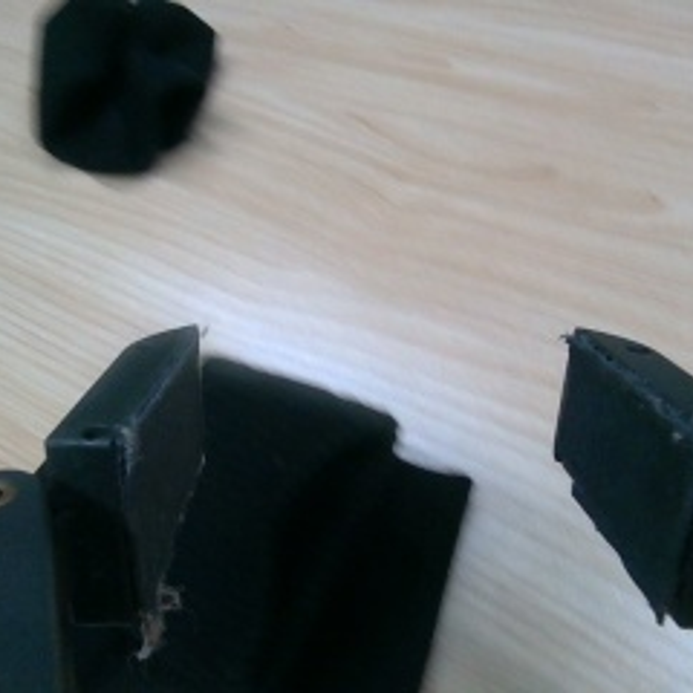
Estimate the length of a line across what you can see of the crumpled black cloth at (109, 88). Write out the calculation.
Actual size ≈ 7.7 cm
Edge pixels: (38, 88), (206, 88)
Apparent size = 206 - 38 = 168 px
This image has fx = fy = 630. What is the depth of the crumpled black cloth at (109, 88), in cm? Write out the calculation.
Distance = focal length * actual size / apparent size = 630 * 7.7 / 168 = 28.9 cm
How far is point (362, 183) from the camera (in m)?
0.265
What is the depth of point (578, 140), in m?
0.271
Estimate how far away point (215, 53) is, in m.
0.342
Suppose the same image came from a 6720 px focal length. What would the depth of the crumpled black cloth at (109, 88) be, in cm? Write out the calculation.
Distance = focal length * actual size / apparent size = 6720 * 7.7 / 168 = 308.0 cm
